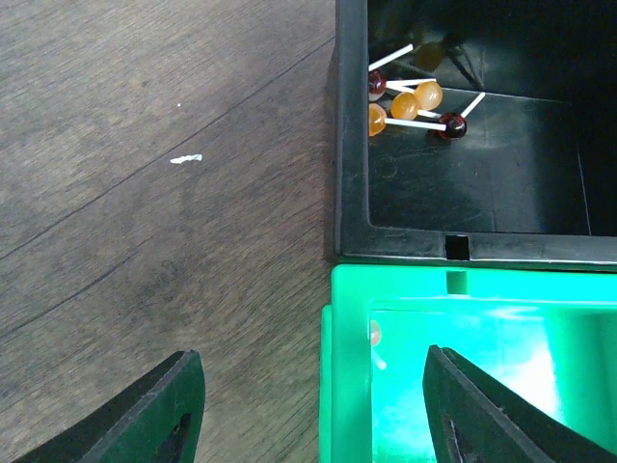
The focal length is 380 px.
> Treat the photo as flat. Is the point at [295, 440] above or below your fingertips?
The point at [295, 440] appears below the fingertips in the photo.
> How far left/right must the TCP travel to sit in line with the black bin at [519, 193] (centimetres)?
11.1 cm to the right.
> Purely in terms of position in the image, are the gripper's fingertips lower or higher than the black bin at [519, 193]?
In the image, the gripper's fingertips appear lower than the black bin at [519, 193].
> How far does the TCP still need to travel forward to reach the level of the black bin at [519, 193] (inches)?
Around 4.8 in to go.
